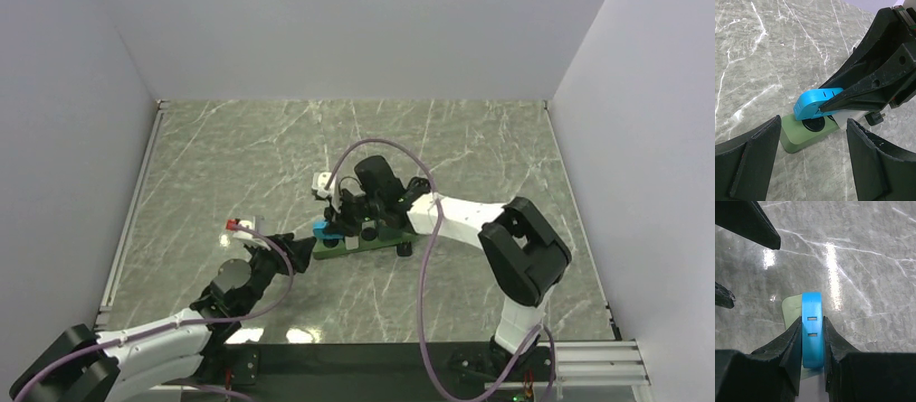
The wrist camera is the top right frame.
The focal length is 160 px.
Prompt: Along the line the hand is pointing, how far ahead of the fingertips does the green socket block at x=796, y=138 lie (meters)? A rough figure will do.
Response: 0.02 meters in the pointing direction.

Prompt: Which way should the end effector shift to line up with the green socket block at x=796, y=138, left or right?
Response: Hmm, left.

